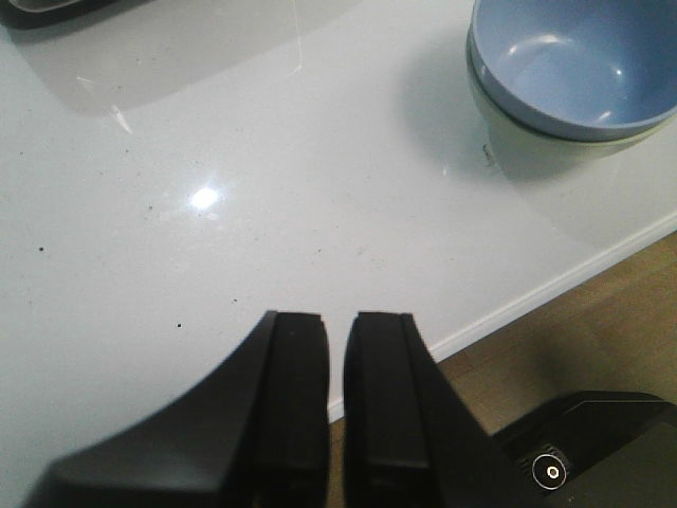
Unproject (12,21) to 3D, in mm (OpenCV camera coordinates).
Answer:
(-256, -163, 407)

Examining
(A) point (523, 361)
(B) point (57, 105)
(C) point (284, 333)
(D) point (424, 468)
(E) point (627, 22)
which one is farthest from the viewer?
(A) point (523, 361)

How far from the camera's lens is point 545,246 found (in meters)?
0.33

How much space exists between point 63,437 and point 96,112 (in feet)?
0.76

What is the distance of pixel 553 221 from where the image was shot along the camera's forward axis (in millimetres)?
333

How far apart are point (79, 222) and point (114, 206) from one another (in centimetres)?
2.6

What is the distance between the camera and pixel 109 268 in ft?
1.14

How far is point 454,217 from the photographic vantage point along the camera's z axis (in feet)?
1.12

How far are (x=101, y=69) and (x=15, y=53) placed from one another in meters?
0.08

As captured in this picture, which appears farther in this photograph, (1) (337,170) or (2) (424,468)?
(1) (337,170)

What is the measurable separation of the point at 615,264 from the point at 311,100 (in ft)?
0.76

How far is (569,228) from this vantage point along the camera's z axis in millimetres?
330

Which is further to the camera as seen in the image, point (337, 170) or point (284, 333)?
point (337, 170)

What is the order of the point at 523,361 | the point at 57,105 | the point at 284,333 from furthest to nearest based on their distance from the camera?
the point at 523,361 > the point at 57,105 > the point at 284,333

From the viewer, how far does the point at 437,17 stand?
403 mm

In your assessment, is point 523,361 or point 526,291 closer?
point 526,291

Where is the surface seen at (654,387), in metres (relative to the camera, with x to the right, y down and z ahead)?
(0.629, 0.314, 1.046)

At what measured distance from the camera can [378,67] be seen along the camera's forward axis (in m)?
0.39

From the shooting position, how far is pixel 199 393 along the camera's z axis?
8.0cm

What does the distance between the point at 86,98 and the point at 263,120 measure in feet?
0.47

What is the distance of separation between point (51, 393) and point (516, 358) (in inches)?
37.98

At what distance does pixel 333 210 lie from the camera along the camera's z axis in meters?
0.35

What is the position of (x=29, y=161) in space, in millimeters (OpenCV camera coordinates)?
(-229, -51, 387)
